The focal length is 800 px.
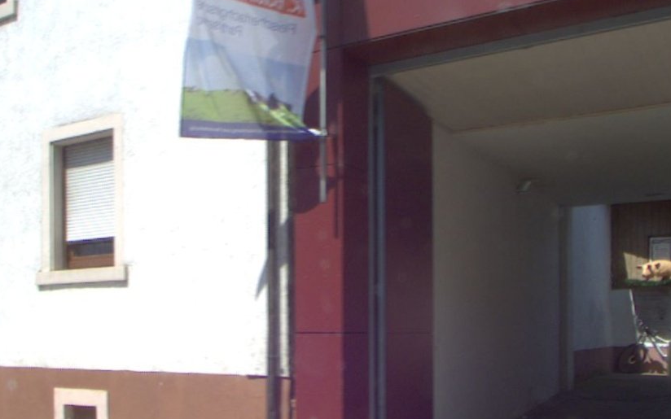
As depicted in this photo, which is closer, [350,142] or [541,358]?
[350,142]

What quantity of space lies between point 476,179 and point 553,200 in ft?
14.8

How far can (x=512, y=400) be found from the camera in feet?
36.3

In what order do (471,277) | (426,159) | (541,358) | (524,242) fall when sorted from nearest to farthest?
(426,159) → (471,277) → (524,242) → (541,358)

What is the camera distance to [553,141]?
947 cm

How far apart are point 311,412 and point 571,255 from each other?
946 centimetres

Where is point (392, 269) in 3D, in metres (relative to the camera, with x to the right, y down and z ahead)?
(0.47, 0.49, 6.79)

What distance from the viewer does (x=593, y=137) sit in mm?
9363

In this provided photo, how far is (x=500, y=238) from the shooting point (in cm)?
1075

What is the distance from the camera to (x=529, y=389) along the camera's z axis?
39.3 feet

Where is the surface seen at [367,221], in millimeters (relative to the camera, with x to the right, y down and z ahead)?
(249, 103, 6560)

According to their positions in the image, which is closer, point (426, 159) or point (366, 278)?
point (366, 278)

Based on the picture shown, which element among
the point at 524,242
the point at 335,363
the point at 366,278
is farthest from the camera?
the point at 524,242

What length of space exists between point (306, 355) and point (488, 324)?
4.41m

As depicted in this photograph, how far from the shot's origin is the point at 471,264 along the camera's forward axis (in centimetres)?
953

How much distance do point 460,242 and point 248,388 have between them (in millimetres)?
3481

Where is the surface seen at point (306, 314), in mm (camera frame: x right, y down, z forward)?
(-229, 794, 6263)

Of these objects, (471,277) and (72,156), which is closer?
(72,156)

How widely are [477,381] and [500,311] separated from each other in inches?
51.7

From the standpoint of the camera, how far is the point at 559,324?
46.1 feet

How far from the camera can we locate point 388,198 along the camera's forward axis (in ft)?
22.3

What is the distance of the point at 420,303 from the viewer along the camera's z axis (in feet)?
24.5

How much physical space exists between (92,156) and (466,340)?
15.0ft
